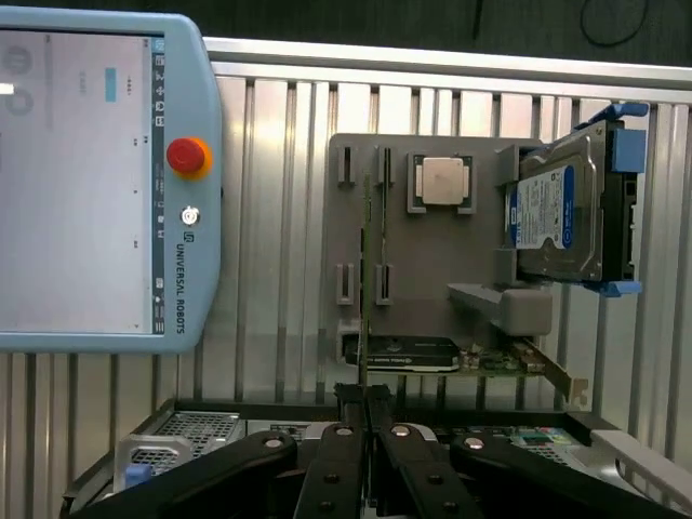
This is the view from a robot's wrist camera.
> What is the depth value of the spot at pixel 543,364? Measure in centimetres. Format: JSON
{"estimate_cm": 33.6}
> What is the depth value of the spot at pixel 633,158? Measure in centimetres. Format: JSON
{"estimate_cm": 25.8}
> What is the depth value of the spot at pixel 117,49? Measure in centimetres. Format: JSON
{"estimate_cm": 36.2}
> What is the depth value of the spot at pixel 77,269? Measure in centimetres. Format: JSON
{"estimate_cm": 37.6}
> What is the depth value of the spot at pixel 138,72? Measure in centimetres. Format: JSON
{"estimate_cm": 36.5}
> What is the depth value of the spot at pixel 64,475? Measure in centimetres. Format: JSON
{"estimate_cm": 40.8}
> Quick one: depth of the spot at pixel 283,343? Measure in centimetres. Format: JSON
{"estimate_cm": 41.3}
